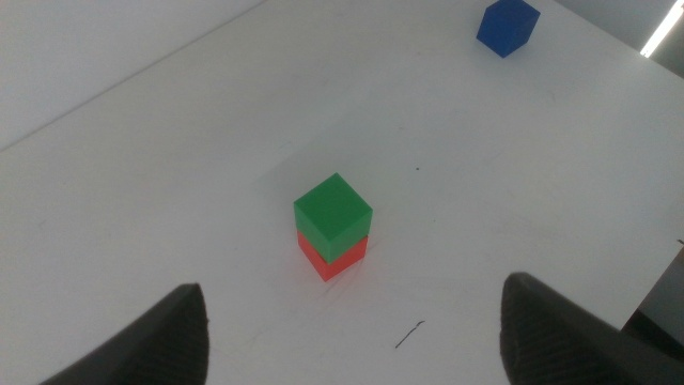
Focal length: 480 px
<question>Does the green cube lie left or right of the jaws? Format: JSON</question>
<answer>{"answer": "left"}</answer>
